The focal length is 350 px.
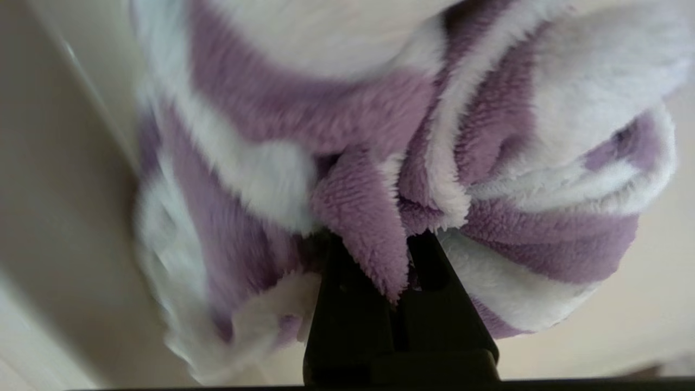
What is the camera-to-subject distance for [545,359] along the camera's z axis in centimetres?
17.1

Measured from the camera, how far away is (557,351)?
0.551 feet

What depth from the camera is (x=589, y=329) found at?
162 millimetres

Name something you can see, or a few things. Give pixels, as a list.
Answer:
- fleece (375, 217)

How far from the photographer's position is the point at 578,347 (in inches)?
6.57
